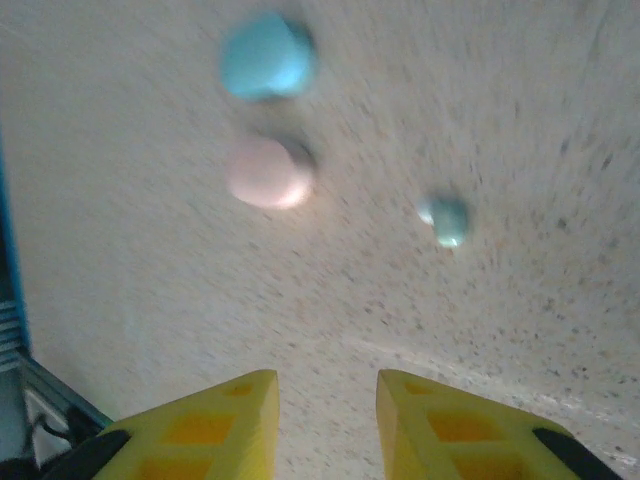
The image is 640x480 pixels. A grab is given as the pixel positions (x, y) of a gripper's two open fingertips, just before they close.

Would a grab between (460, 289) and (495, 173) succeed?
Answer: No

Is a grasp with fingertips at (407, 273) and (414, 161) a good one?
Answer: No

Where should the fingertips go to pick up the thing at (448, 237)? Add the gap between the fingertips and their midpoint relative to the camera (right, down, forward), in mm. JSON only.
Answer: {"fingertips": [[422, 243], [480, 192]], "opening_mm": 38, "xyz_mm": [62, -12, 190]}

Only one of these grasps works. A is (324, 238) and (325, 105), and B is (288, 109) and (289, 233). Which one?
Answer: B

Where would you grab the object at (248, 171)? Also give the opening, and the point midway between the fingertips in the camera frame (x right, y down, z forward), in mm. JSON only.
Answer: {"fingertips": [[275, 219], [282, 121]], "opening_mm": 61, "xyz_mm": [-27, -45, 246]}

